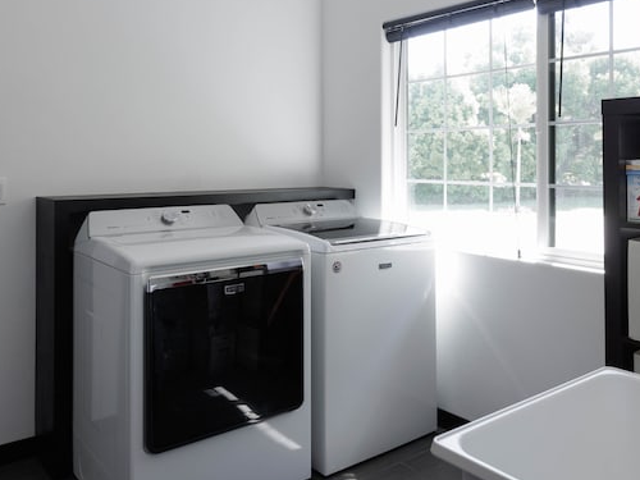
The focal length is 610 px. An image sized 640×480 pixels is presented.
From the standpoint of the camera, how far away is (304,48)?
3585mm

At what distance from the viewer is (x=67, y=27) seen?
2723mm

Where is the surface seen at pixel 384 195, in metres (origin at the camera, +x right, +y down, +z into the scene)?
(0.35, -0.24, 3.33)

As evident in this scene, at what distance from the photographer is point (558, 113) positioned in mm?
2632

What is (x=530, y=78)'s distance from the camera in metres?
2.74

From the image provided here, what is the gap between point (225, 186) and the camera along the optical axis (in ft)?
10.8

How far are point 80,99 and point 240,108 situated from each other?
0.86 metres

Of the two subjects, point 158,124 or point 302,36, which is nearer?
point 158,124

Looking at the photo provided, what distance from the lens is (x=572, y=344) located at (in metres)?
2.52

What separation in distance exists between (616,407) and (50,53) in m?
2.58

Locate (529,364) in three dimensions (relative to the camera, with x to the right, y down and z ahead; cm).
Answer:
(91, 54, 269)

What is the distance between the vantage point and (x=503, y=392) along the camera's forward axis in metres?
2.80

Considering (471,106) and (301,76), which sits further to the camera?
(301,76)

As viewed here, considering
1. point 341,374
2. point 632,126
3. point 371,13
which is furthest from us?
point 371,13

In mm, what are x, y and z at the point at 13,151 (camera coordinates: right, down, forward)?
(-1326, -382, 2614)

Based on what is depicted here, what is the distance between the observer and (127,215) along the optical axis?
2.54 metres

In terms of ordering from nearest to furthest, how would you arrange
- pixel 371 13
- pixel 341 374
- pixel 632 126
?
pixel 632 126
pixel 341 374
pixel 371 13

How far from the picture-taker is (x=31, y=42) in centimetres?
263

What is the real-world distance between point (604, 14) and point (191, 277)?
76.4 inches

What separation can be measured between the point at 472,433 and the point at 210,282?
4.42 feet

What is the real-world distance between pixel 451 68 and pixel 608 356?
5.42 feet

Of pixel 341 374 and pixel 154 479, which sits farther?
pixel 341 374

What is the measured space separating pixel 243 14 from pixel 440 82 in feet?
3.69
